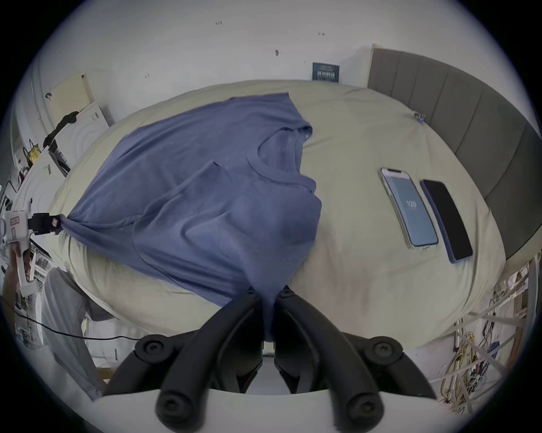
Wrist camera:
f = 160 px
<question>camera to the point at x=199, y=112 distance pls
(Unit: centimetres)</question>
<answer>Approximately 37.8 cm.</answer>
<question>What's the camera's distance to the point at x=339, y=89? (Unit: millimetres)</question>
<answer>Approximately 509 mm.</answer>
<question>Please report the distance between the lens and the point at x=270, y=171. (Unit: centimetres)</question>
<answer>Approximately 21.4 cm.</answer>
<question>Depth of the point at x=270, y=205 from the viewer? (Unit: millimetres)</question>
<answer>Approximately 179 mm.</answer>
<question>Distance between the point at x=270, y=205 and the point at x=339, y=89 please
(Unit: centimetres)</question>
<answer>Approximately 69.7 cm.</answer>
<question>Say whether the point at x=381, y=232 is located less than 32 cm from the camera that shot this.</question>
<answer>Yes.</answer>
